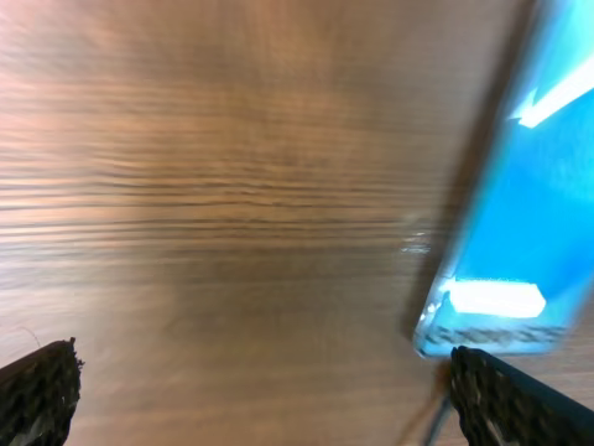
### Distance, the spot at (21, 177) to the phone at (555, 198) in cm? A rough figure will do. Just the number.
16

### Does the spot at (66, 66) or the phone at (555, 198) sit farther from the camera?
phone at (555, 198)

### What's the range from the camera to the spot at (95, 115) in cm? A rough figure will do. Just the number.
10

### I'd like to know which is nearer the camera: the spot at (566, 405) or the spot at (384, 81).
spot at (566, 405)

